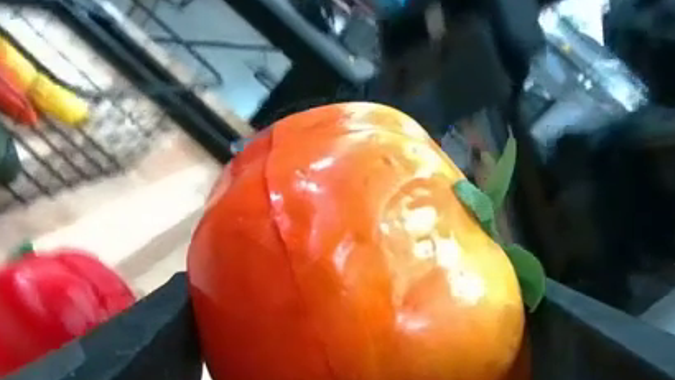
more distant of the point at (127, 140) / the point at (236, 135) = point at (236, 135)
range to the point at (15, 115) (cm) = 43.0
point-to-point distance the point at (226, 219)–the point at (430, 203) (cm) = 3.4
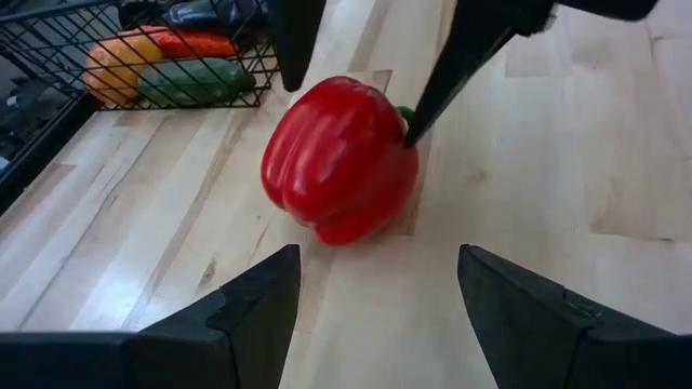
more distant of the point at (388, 223) / the point at (644, 280) = point at (388, 223)
range to the point at (27, 265) (cm) = 28.7
point-to-point distance the point at (388, 223)–the point at (362, 321) (cm) = 6.0
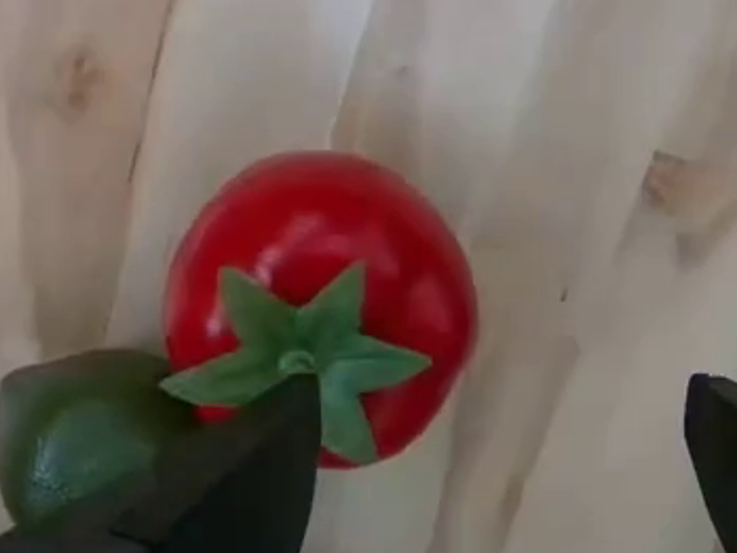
more distant of the point at (402, 273) / the point at (514, 199) = point at (514, 199)
range to the point at (569, 142) (cm) = 19.0
point-to-point distance the point at (514, 199)–the point at (402, 273) (cm) = 6.8
